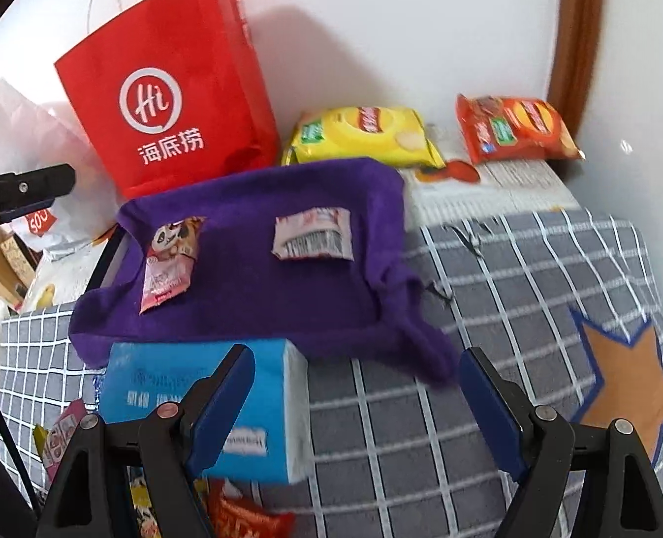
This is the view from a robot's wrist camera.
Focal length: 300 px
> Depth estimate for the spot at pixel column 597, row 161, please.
33 centimetres.
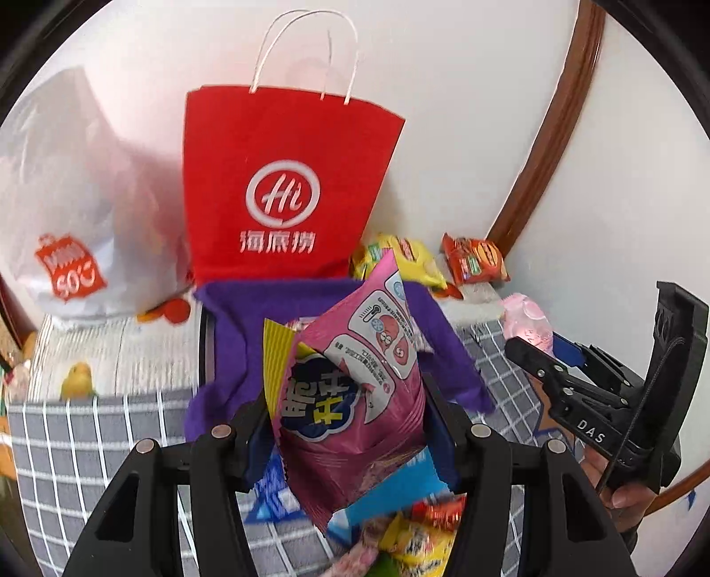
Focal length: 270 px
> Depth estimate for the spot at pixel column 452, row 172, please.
49 centimetres.
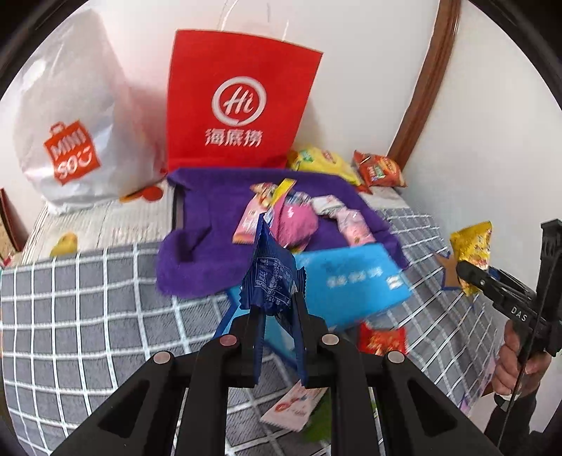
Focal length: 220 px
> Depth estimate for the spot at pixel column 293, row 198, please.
25 centimetres.
